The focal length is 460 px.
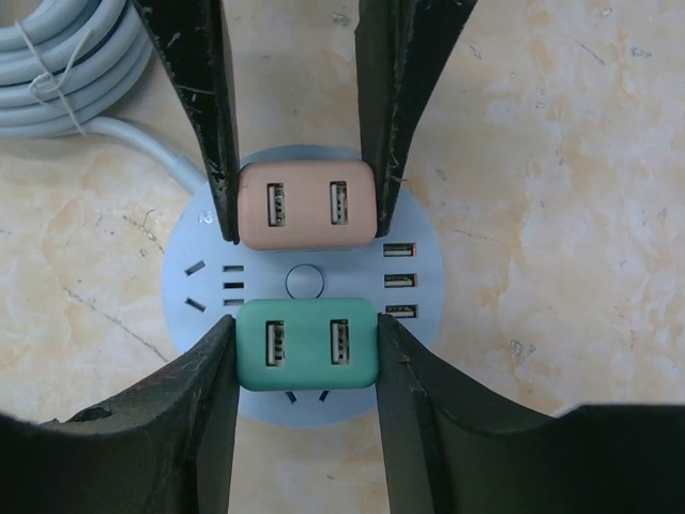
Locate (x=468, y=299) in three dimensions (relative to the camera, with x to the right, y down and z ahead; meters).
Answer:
(0.057, 0.019, 0.212)

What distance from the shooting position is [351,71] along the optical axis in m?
0.21

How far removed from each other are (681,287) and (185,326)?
8.88 inches

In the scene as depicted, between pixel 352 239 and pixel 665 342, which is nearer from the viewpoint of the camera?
pixel 352 239

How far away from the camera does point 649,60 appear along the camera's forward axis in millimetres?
228

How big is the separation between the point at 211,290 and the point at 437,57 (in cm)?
11.3

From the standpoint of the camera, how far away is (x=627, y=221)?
0.22m

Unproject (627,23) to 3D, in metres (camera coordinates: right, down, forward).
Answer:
(0.138, -0.114, 0.228)

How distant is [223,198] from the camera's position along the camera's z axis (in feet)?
0.43

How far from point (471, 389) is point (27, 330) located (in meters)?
0.19

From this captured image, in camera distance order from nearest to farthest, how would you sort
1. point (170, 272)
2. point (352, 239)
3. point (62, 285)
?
point (352, 239)
point (170, 272)
point (62, 285)

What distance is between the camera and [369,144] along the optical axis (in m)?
0.14

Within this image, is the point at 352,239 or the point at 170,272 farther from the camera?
the point at 170,272

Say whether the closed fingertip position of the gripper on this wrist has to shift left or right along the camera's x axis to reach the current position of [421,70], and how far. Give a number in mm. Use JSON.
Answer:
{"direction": "right", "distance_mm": 28}

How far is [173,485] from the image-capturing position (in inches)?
2.77

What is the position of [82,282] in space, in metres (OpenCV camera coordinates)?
(-0.113, 0.011, 0.196)

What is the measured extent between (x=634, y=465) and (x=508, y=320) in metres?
0.19

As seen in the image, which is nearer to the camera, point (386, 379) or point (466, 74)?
point (386, 379)

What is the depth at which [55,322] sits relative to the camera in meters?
0.19

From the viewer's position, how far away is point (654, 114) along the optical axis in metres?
0.23

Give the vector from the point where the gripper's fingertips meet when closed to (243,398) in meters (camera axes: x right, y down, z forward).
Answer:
(-0.028, 0.032, 0.023)

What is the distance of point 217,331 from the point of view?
0.12m

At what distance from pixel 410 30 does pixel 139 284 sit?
15.4 cm

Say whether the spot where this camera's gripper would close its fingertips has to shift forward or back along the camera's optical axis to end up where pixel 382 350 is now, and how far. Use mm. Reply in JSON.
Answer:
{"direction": "back", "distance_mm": 20}

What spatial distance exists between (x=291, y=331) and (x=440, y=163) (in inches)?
4.85

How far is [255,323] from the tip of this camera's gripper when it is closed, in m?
0.03

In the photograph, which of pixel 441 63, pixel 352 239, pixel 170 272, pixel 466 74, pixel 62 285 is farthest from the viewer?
pixel 466 74
